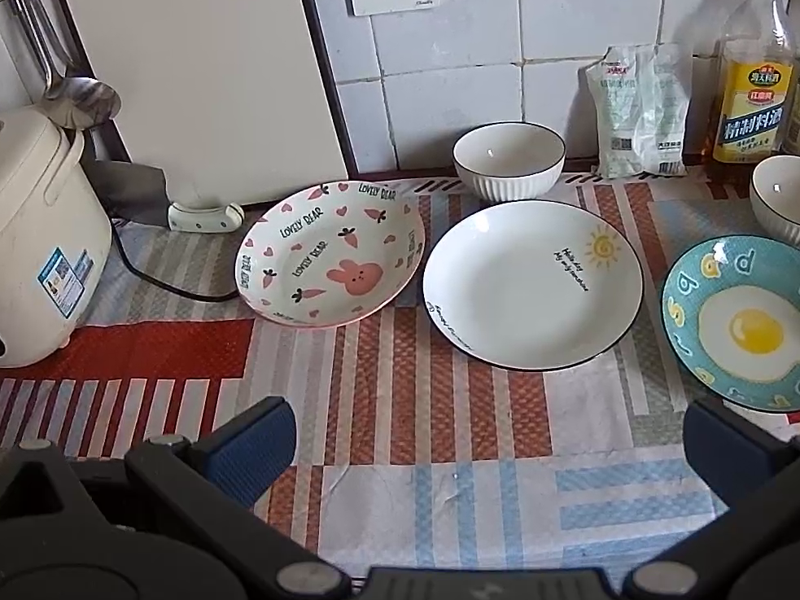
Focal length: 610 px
**Question:** In a selfie-style mirrored version of this photo, is the egg plate near (758, 318) on the left side?
**Answer:** Yes.

**Question:** If this image were projected onto a see-through screen, is the egg plate near (758, 318) on the right or left for viewers behind the screen?
**Answer:** Left.

